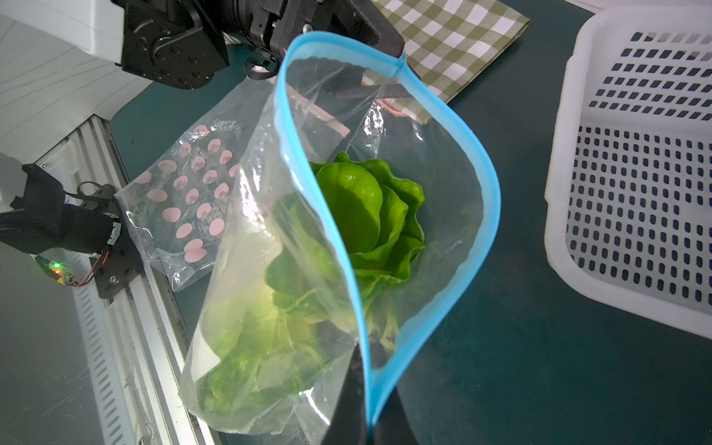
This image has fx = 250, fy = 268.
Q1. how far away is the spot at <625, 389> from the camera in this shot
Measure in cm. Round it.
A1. 24

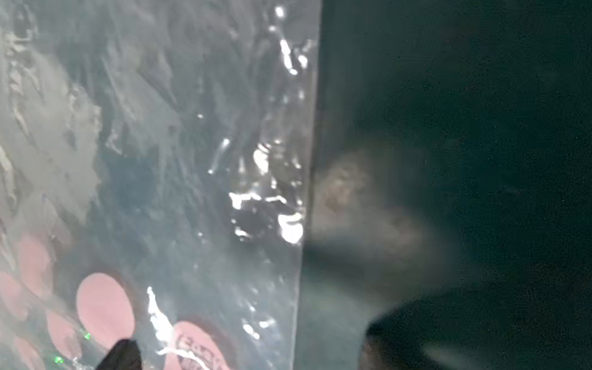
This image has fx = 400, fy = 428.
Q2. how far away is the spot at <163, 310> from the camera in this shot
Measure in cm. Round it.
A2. 14

